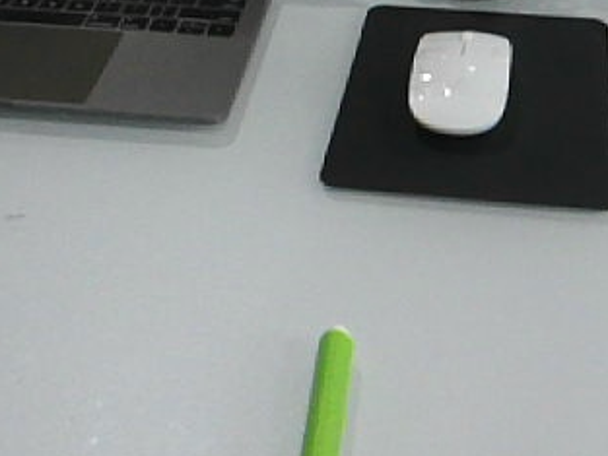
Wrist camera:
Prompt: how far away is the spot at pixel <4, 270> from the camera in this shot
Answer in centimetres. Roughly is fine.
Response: 49 cm

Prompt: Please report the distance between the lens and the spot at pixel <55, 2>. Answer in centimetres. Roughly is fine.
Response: 67 cm

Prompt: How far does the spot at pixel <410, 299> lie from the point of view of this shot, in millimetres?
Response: 460 mm

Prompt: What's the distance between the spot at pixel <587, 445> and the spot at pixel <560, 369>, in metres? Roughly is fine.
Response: 0.04 m

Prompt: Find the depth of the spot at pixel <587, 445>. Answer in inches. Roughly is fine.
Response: 15 in

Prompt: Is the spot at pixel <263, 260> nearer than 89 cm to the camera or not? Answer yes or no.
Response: Yes

